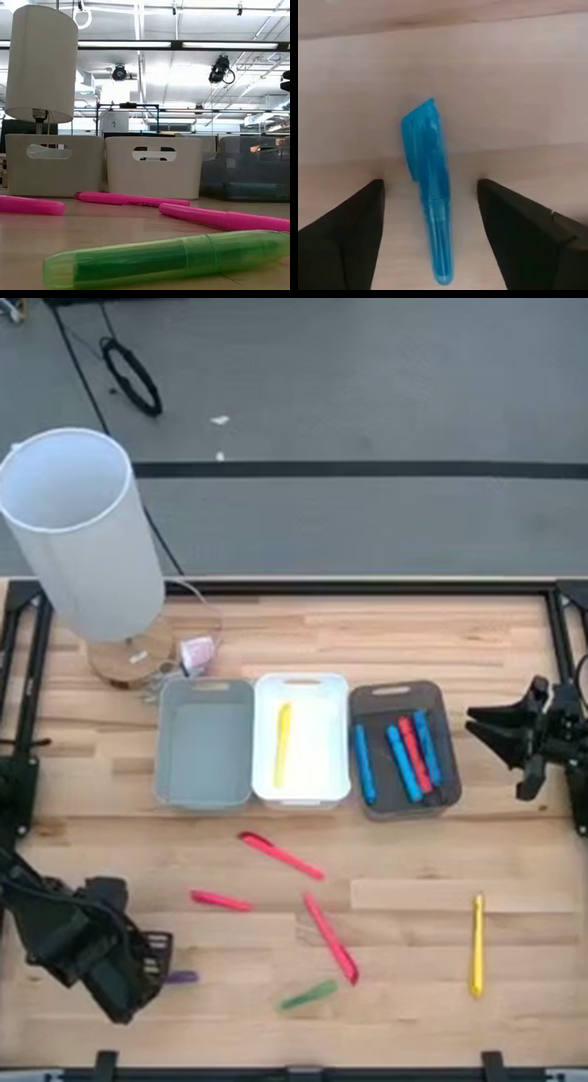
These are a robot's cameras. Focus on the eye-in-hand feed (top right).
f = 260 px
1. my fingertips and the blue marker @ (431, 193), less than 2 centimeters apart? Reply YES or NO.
YES
